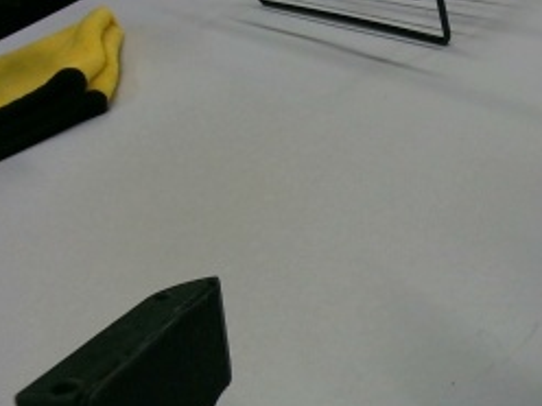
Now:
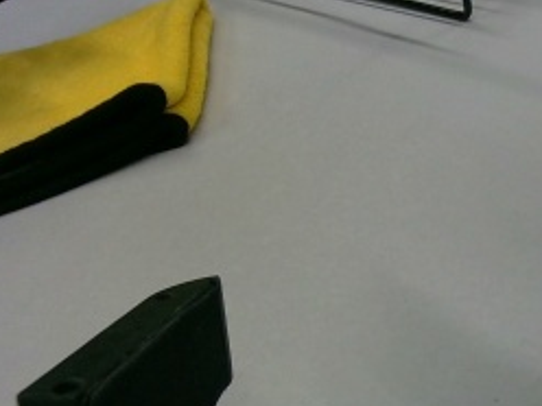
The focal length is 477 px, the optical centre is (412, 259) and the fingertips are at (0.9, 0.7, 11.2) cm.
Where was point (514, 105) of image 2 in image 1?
[487, 122]
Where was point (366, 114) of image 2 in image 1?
[350, 130]
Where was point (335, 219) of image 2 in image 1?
[318, 224]
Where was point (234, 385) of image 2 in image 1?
[233, 385]
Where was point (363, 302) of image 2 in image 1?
[341, 300]
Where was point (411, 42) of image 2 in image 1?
[396, 65]
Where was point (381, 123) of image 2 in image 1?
[364, 138]
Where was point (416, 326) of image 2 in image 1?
[390, 321]
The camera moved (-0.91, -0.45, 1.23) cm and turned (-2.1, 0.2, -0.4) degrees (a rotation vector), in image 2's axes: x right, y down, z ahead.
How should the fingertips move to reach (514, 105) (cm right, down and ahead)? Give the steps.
Same point in image 1: (487, 122)
Lens distortion: small
With the camera's turn undone = (487, 122) rotated by (2.1, -0.2, 0.4) degrees = (487, 103)
Parallax in x = 487 - 514 = -27 px
Pixels from centre = 487 - 412 = 75 px
Depth = (focal length * move right - pixels from centre * move ahead) / parallax = (477 * (-0.91) - 75 * 1.23) / (-27) = (-434.07 - 92.25) / (-27) = -526.32 / (-27) = 19.5 cm
Right of the camera = (x - centre x) * depth / focal length = (514 - 412) * 19.5 / 477 = 4.2 cm
Down from the camera = (y - centre y) * depth / focal length = (105 - 259) * 19.5 / 477 = -6.3 cm
From the fingertips = (right, down, depth) - fingertips = (4.2, -6.3, 19.5) - (0.9, 0.7, 11.2) = (3.3, -7.0, 8.3) cm
Between the fingers? no
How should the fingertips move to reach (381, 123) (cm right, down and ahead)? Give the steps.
Same point in image 1: (364, 138)
Lens distortion: small
With the camera's turn undone = (364, 138) rotated by (2.1, -0.2, 0.4) degrees = (363, 119)
Parallax in x = 363 - 381 = -18 px
Pixels from centre = 363 - 412 = -49 px
Depth = (focal length * move right - pixels from centre * move ahead) / parallax = (477 * (-0.91) - (-49) * 1.23) / (-18) = (-434.07 - (-60.27)) / (-18) = -373.8 / (-18) = 20.8 cm
Right of the camera = (x - centre x) * depth / focal length = (381 - 412) * 20.8 / 477 = -1.4 cm
Down from the camera = (y - centre y) * depth / focal length = (123 - 259) * 20.8 / 477 = -5.9 cm
From the fingertips = (right, down, depth) - fingertips = (-1.4, -5.9, 20.8) - (0.9, 0.7, 11.2) = (-2.3, -6.6, 9.6) cm
Between the fingers? no
